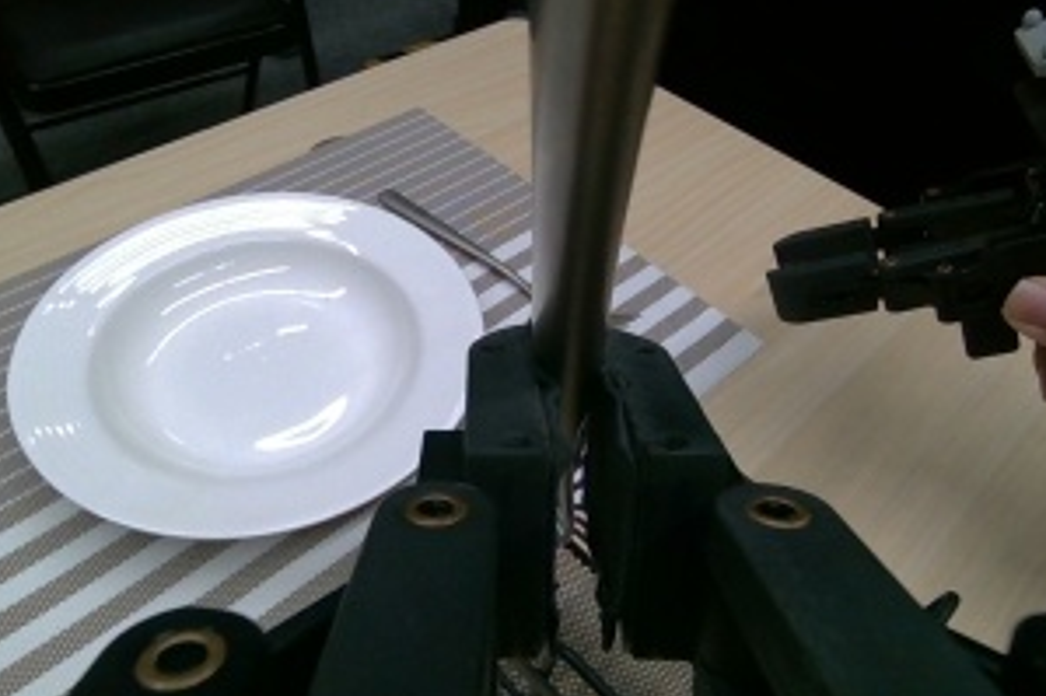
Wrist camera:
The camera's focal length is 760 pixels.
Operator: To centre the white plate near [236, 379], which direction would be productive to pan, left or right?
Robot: left
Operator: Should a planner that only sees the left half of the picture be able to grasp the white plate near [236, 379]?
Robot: yes
